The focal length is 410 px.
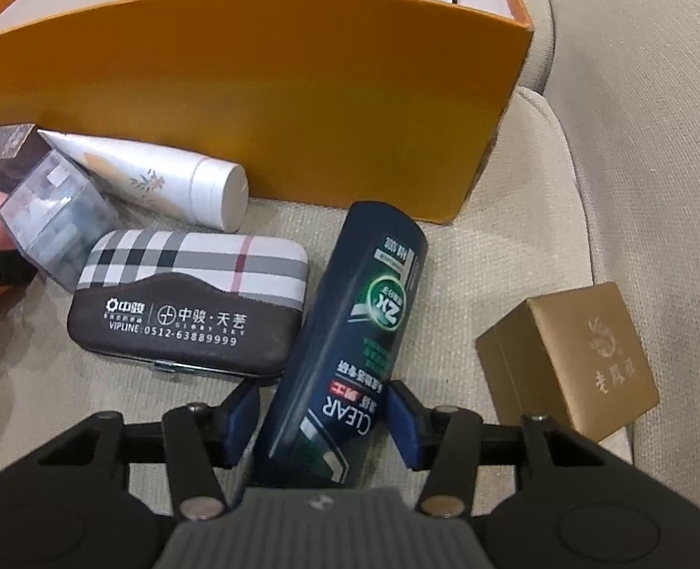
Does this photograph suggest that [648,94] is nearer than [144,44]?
No

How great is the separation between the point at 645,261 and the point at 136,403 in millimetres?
293

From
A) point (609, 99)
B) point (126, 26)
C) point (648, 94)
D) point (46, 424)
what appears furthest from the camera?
point (609, 99)

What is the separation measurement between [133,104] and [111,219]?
55 mm

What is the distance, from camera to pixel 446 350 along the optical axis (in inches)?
6.91

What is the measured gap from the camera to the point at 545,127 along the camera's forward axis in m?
0.28

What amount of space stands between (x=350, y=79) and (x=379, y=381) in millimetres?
104

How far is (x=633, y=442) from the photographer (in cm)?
17.5

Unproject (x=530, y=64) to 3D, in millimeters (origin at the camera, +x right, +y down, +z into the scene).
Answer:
(172, -206, 315)

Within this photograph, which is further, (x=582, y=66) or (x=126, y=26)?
(x=582, y=66)

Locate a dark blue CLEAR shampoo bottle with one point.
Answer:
(352, 339)

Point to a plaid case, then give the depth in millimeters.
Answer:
(188,295), 146 millimeters

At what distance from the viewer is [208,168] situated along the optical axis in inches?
6.20

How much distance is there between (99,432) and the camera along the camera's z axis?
0.240ft

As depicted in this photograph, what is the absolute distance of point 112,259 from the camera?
0.15m

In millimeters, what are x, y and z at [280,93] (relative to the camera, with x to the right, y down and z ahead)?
(-26, -73, 141)

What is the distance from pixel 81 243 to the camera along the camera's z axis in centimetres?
15.6

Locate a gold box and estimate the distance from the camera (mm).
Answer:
[577, 356], 130 mm

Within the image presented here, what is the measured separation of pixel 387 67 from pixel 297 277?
84 mm

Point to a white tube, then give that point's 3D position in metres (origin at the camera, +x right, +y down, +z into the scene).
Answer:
[160,180], at (-0.082, -0.046, 0.160)

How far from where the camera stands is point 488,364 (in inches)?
6.53
